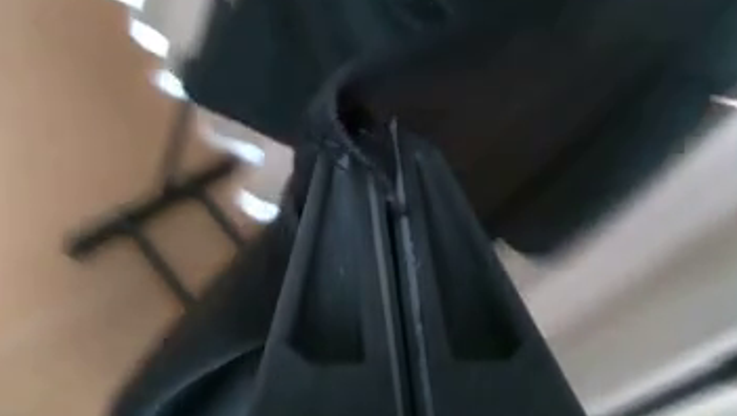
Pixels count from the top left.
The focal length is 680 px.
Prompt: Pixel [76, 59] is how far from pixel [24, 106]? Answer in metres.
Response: 0.18

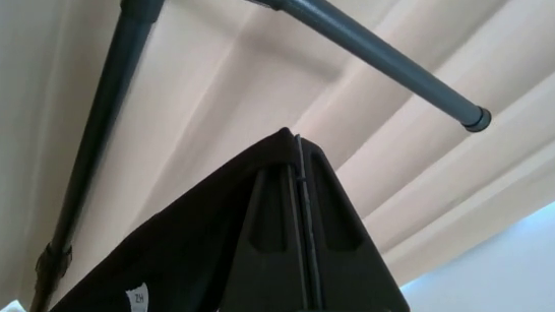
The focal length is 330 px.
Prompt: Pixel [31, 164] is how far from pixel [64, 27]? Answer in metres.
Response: 0.28

